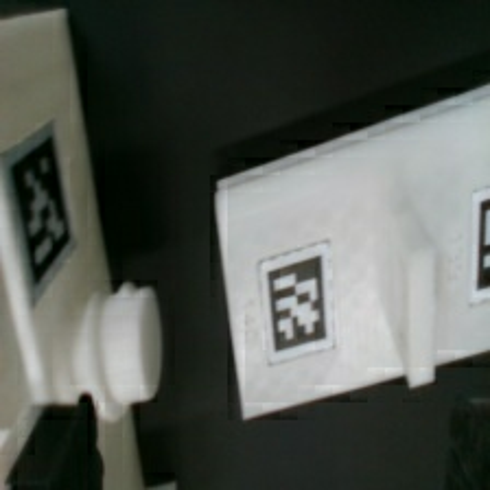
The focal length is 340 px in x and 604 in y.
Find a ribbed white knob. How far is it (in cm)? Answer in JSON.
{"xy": [130, 318], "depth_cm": 10.6}
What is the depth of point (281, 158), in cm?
12.9
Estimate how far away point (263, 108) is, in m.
0.127
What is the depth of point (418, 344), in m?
0.113
